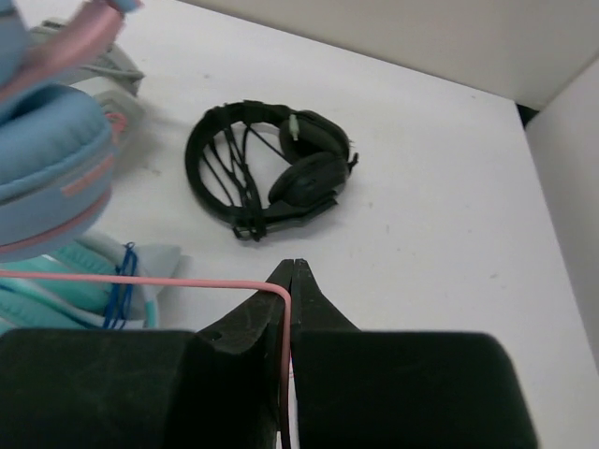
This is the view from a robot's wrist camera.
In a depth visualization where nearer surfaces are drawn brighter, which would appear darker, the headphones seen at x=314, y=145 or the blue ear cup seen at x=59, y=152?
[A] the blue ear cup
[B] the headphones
B
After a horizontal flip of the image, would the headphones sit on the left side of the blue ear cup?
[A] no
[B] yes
B
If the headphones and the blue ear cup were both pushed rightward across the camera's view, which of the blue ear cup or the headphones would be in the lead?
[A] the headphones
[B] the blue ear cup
A
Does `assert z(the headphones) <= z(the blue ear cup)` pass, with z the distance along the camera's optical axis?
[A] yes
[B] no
B
